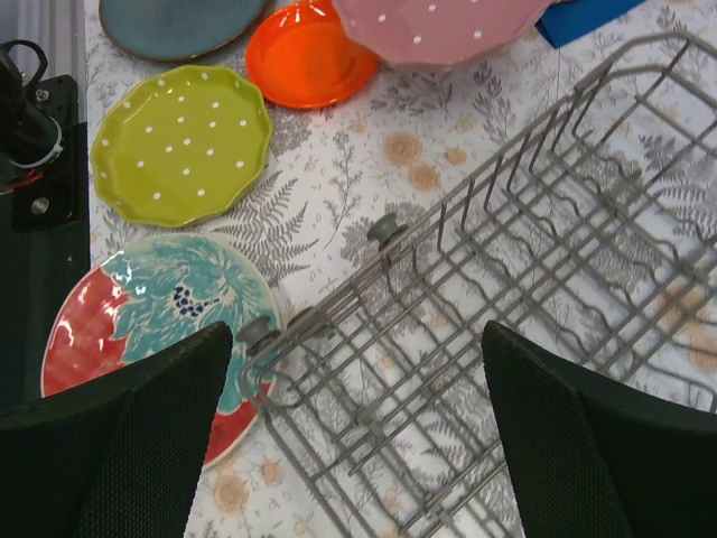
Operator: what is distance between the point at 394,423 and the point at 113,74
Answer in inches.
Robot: Around 20.1 inches.
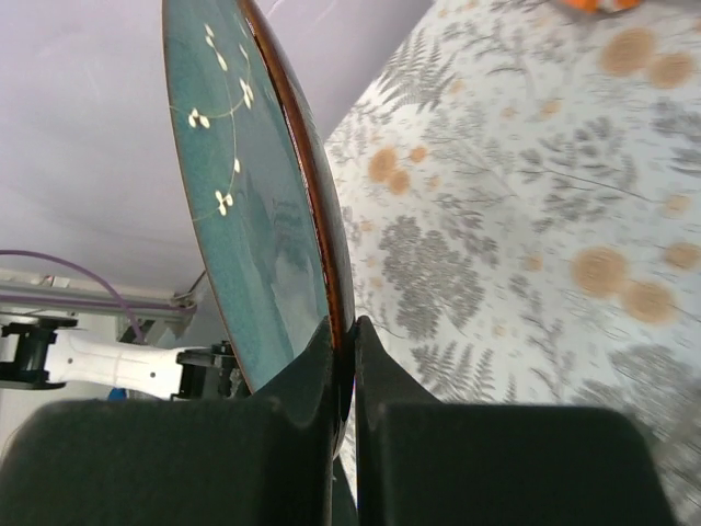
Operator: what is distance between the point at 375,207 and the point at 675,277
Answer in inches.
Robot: Around 12.2 inches.
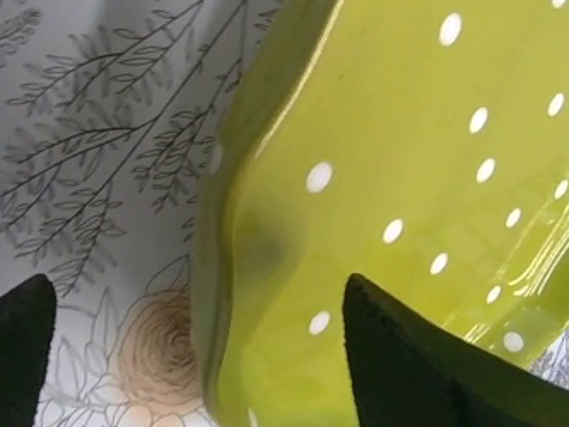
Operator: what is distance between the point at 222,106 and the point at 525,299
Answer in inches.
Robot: Around 5.1 inches.
